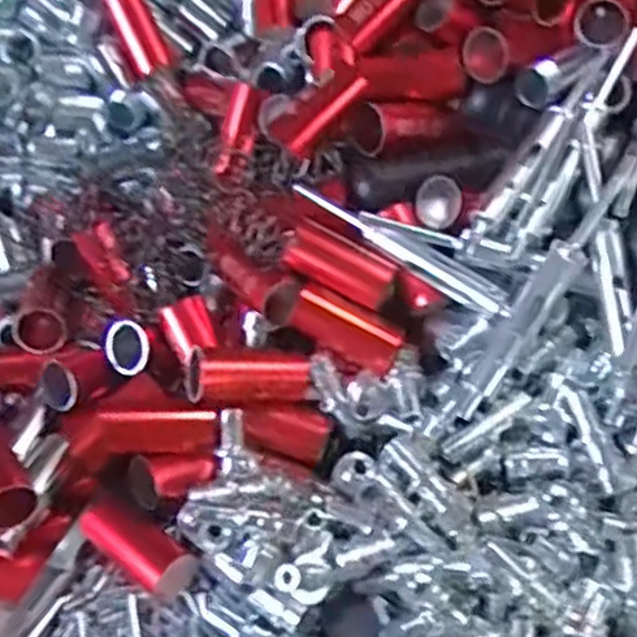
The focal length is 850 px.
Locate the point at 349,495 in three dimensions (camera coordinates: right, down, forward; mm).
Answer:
(16, 95, 455)

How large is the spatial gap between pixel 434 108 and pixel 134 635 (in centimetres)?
35.2

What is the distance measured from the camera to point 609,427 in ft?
1.345

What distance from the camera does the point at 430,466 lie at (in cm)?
42.1

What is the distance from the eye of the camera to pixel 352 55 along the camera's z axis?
0.513 meters

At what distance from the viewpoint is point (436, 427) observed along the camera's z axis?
43.7 centimetres

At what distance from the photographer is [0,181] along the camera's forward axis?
1.972ft

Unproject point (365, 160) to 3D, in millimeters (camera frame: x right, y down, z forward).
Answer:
(28, -93, 502)

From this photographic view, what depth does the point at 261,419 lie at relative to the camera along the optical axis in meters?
0.500

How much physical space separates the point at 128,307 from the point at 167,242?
0.174 feet

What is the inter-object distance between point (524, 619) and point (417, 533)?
68 mm

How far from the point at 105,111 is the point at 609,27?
0.338m

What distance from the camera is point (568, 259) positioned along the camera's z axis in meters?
0.426

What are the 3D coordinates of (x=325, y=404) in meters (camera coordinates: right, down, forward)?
(0.004, 0.049, 0.478)

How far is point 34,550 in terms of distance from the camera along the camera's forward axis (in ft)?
1.588

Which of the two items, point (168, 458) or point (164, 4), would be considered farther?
point (164, 4)

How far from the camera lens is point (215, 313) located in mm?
518

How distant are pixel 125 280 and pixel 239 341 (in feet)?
0.257

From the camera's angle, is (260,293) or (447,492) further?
(260,293)

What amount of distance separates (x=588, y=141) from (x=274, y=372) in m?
0.214

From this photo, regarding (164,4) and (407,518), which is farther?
(164,4)

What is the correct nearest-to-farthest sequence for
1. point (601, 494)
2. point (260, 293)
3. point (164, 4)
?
point (601, 494) → point (260, 293) → point (164, 4)

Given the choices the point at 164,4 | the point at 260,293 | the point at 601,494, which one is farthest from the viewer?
the point at 164,4
